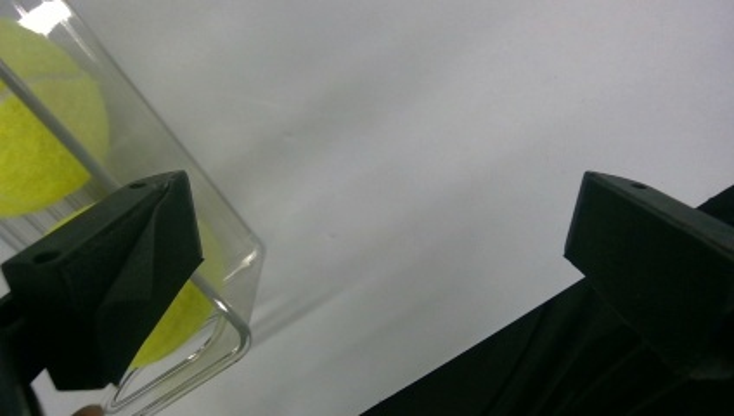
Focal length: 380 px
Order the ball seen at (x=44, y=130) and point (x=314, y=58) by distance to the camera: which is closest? The ball seen at (x=44, y=130).
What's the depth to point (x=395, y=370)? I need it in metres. 0.233 m.
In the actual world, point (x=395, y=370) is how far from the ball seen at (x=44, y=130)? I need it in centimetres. 20.8 cm.
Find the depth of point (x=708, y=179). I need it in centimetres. 22.6 cm.
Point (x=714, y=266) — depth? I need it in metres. 0.060 m.
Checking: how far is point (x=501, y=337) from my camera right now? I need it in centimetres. 27.9 cm.
